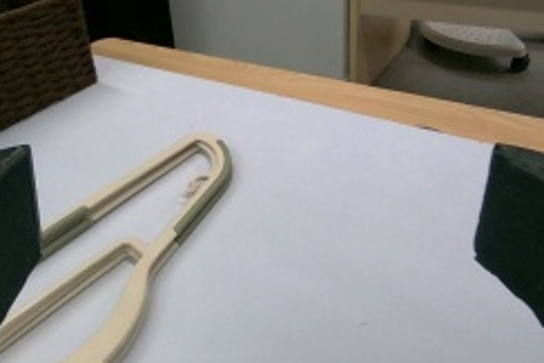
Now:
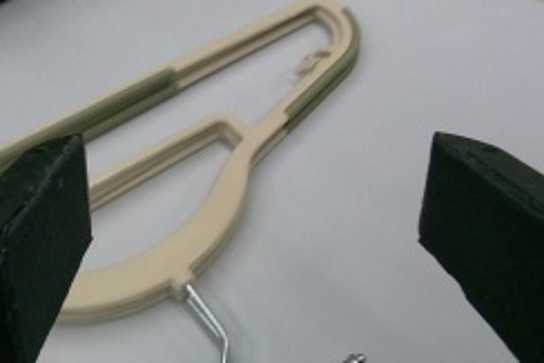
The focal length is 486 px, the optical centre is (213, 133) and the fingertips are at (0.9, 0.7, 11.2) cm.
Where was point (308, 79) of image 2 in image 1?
[193, 199]
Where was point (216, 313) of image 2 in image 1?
out of view
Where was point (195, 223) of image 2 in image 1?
[107, 327]
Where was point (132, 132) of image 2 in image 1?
[55, 263]
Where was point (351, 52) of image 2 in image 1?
[224, 174]
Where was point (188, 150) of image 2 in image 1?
[101, 271]
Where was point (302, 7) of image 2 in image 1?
[186, 142]
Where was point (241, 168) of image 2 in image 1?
[143, 276]
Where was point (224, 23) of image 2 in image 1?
[126, 162]
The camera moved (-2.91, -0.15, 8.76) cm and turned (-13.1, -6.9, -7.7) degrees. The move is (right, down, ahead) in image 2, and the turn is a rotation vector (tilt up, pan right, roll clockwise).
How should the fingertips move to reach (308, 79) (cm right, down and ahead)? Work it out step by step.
Same point in image 1: (193, 199)
Lens distortion: small
With the camera's turn undone = (193, 199) rotated by (13.1, 6.9, 7.7) degrees = (250, 88)
Disparity in x = 250 - 308 = -58 px
Pixels from centre = 250 - 213 = 37 px
Depth = (focal length * move right - pixels from centre * move ahead) / disparity = (486 * (-2.91) - 37 * 8.76) / (-58) = (-1414.26 - 324.12) / (-58) = -1738.38 / (-58) = 30.0 cm
Right of the camera = (x - centre x) * depth / focal length = (308 - 213) * 30.0 / 486 = 5.9 cm
Down from the camera = (y - centre y) * depth / focal length = (79 - 133) * 30.0 / 486 = -3.3 cm
Offset = (right, down, depth) - fingertips = (5.9, -3.3, 30.0) - (0.9, 0.7, 11.2) = (5.0, -4.0, 18.8) cm
Between the fingers? no
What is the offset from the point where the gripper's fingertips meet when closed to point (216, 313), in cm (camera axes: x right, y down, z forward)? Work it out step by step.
Same point in image 1: out of view, so can't triangulate
Depth: about 20.2 cm
Right of the camera = (x - centre x) * depth / focal length = (216 - 213) * 20.2 / 486 = 0.1 cm
Down from the camera = (y - centre y) * depth / focal length = (313 - 133) * 20.2 / 486 = 7.5 cm
Offset = (right, down, depth) - fingertips = (0.1, 7.5, 20.2) - (0.9, 0.7, 11.2) = (-0.8, 6.8, 9.0) cm
Between the fingers? no
